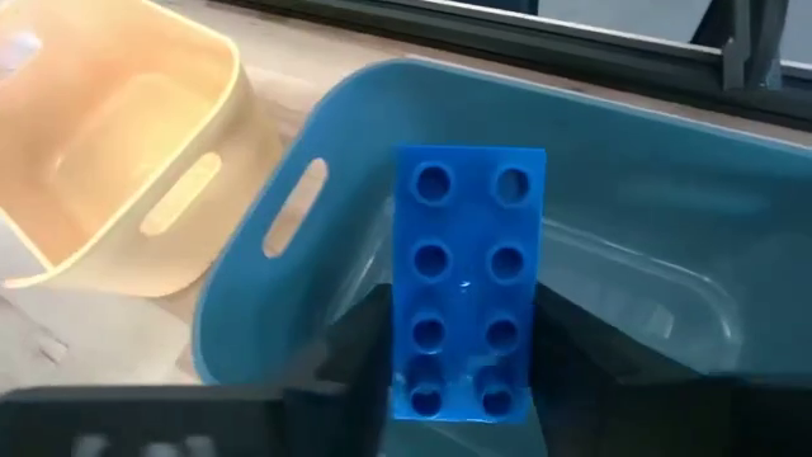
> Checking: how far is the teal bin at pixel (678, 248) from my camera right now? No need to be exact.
roughly 18 cm
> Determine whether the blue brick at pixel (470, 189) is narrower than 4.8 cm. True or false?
true
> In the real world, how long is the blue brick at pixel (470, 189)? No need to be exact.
roughly 6 cm
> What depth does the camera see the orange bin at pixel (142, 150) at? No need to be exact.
roughly 30 cm
